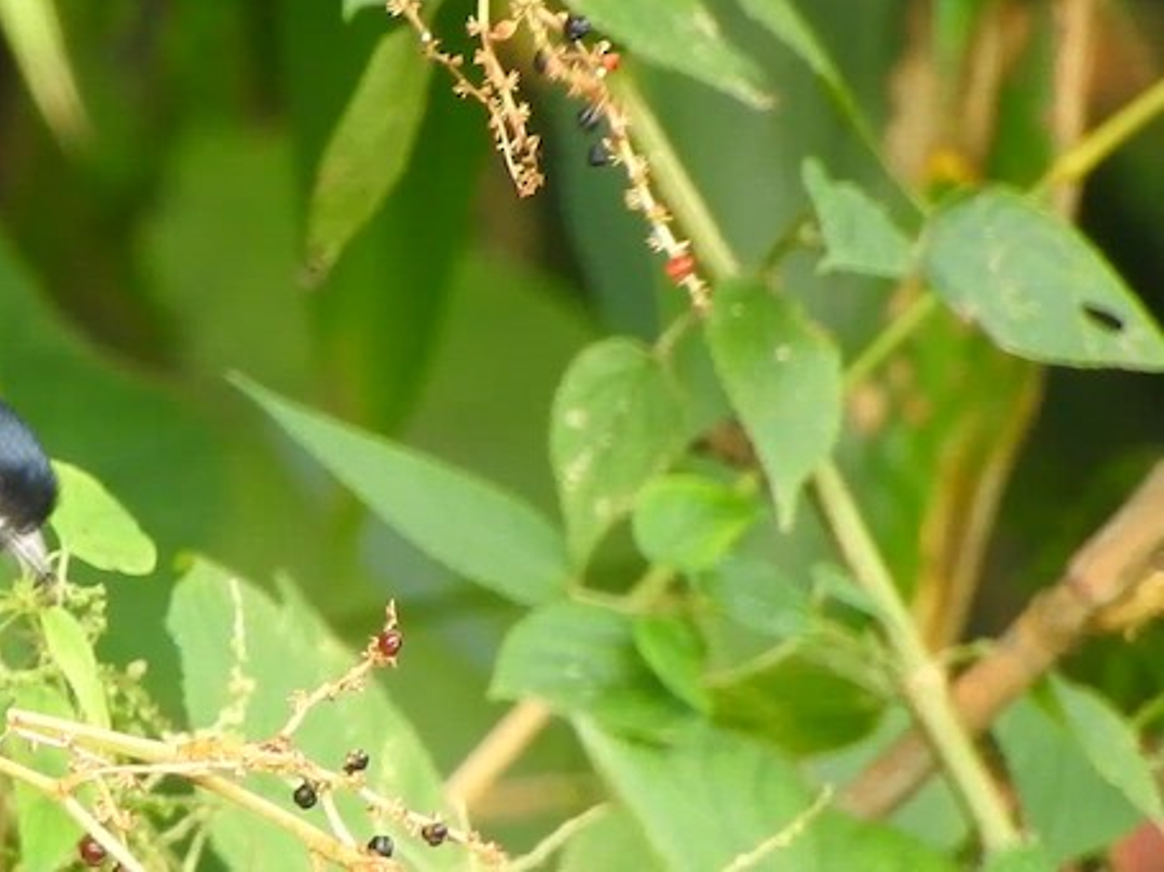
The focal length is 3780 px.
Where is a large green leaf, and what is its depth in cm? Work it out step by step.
Location: (433, 505)
Edge pixels: (234, 379), (566, 584)
Apparent size = sqrt((566 - 234)^2 + (584 - 379)^2) = 390 px
Physical size ≈ 8.8 cm
Distance from the camera = focal length * physical size / apparent size = 3780 * 8.8 / 390 = 85.3 cm
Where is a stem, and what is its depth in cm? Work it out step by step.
Location: (917, 663)
Edge pixels: (819, 469), (1004, 847)
Apparent size = sqrt((1004 - 819)^2 + (847 - 469)^2) = 421 px
Physical size ≈ 9.6 cm
Distance from the camera = focal length * physical size / apparent size = 3780 * 9.6 / 421 = 86.2 cm
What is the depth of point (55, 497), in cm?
74.8
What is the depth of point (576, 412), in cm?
84.2
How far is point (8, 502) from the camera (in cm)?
74.7
